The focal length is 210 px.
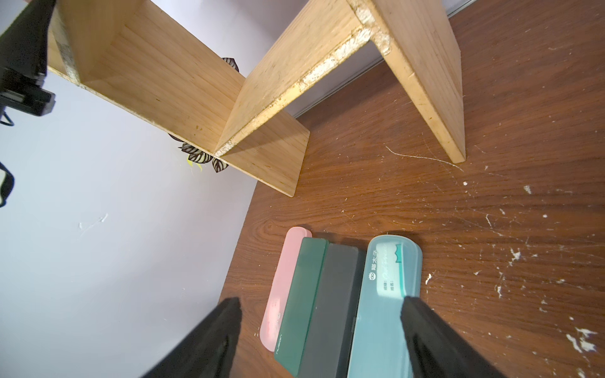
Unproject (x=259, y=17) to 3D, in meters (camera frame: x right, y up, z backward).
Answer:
(-0.130, 0.390, -0.508)

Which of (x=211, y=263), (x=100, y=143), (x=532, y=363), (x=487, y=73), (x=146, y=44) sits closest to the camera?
(x=532, y=363)

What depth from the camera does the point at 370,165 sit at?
0.407 m

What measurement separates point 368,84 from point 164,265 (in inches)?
29.18

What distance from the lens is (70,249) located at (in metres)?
0.511

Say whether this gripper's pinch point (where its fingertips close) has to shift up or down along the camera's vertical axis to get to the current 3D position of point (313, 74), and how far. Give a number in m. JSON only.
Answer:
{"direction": "up", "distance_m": 0.163}

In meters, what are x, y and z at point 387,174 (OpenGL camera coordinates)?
(0.131, 0.026, -0.369)

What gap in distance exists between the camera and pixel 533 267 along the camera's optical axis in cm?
20.0

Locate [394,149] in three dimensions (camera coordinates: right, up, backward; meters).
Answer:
(0.147, 0.069, -0.380)

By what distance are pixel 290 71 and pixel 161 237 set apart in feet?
2.023

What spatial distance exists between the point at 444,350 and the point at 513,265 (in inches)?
8.54

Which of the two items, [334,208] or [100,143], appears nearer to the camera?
[334,208]

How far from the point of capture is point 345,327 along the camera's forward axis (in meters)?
0.296

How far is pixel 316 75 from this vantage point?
0.217 m

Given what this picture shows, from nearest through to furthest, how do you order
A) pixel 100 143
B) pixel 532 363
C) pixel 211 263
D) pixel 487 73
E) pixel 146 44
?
pixel 532 363 → pixel 487 73 → pixel 146 44 → pixel 100 143 → pixel 211 263

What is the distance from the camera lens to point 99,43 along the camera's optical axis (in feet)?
1.034

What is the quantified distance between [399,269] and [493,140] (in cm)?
19.3

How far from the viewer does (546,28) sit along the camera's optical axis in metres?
0.272

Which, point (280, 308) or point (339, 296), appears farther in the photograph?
point (280, 308)

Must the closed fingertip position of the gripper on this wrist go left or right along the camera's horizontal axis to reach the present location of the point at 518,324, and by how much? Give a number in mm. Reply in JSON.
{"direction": "right", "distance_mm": 183}

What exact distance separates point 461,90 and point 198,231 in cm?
75.1

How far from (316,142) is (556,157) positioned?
0.456 m

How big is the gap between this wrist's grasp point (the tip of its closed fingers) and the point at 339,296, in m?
0.248

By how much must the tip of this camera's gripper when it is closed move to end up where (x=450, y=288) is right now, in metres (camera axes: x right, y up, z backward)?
(0.152, -0.053, -0.147)

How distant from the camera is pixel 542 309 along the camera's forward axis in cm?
18.6

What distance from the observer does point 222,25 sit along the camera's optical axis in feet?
1.788

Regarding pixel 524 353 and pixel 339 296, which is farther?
pixel 339 296
